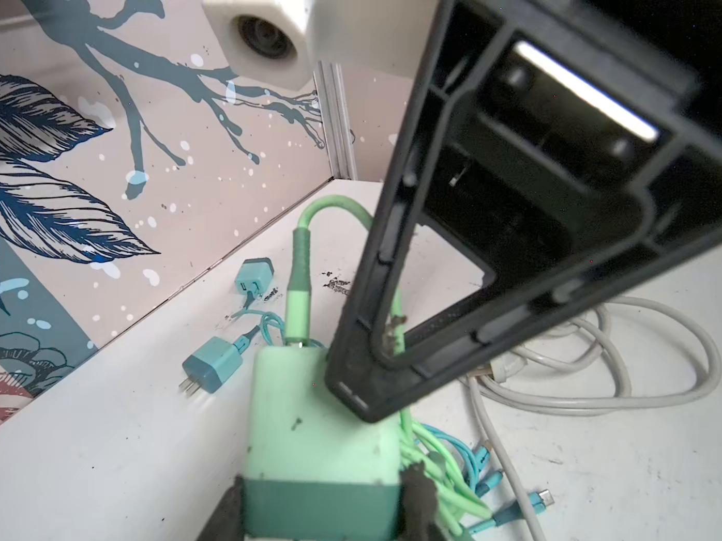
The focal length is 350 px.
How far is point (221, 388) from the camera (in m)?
0.355
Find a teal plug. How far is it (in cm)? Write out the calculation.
Pixel: (214, 362)
Endpoints: (204, 343), (234, 372)
Size in pixels = √((234 − 204)² + (372 − 343)²) = 42 px
Physical size ≈ 4.3 cm
Distance from the camera = focal length × physical size / size in pixels = 350 × 4.3 / 42 = 35.8 cm
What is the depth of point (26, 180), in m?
0.401
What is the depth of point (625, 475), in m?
0.224
